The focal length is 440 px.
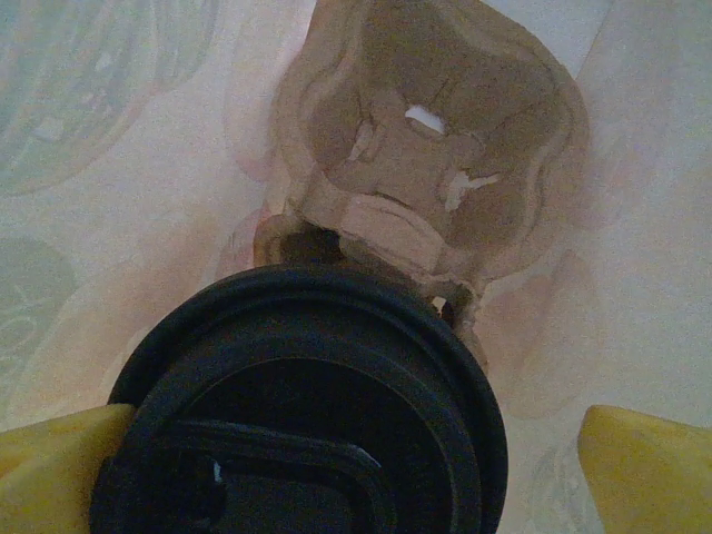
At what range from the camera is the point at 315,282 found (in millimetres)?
95

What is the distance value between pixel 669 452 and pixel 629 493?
1.4cm

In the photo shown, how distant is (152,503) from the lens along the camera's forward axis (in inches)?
3.21

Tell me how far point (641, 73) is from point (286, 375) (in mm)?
225

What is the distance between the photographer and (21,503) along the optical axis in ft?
0.20

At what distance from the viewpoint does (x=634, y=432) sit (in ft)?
0.25

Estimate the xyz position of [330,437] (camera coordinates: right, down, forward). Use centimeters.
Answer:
(-0.6, 3.4, 8.5)

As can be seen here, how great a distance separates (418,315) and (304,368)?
0.03 m

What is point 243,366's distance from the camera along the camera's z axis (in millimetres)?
82

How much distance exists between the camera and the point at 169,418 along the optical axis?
0.08 metres

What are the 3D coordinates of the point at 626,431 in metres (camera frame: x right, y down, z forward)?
(0.048, 0.031, 0.078)

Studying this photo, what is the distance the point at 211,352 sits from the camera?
81 millimetres

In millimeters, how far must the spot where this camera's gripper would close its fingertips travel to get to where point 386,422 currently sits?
9

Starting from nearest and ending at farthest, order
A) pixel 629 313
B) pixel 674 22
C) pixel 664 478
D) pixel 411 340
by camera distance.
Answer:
1. pixel 664 478
2. pixel 411 340
3. pixel 674 22
4. pixel 629 313

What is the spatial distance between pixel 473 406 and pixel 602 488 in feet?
0.10

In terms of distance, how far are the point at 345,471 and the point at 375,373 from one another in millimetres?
20

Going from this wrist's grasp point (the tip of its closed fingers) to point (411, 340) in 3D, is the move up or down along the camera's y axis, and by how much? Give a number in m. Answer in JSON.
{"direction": "up", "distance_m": 0.018}

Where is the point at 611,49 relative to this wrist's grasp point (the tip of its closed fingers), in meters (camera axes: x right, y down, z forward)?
(0.119, -0.137, 0.112)

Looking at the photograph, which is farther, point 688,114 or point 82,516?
point 688,114

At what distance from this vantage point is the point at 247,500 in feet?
0.28

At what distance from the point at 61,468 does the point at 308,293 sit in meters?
0.05

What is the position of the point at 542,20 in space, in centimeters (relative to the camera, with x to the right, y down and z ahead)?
(8.6, -11.4, 20.3)

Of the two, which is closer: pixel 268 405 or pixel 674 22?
pixel 268 405

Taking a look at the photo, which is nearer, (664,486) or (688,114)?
(664,486)

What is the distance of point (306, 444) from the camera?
8.2cm

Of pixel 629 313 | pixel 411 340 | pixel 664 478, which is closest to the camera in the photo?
pixel 664 478

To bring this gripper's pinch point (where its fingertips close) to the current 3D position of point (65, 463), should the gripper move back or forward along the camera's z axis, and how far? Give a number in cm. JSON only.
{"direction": "back", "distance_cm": 2.3}
